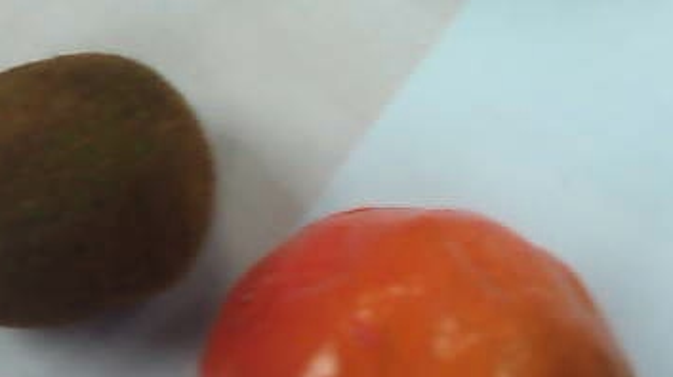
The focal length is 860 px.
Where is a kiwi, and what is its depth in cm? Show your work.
Location: (40, 197)
Edges: (3, 70), (76, 319)
Size in the image = √((76 − 3)² + (319 − 70)²) = 259 px
True size ≈ 5.3 cm
Distance from the camera = focal length × true size ÷ size in the image = 860 × 5.3 ÷ 259 = 17.6 cm
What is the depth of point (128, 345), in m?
0.202
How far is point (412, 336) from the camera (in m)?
0.127
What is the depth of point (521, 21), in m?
0.218
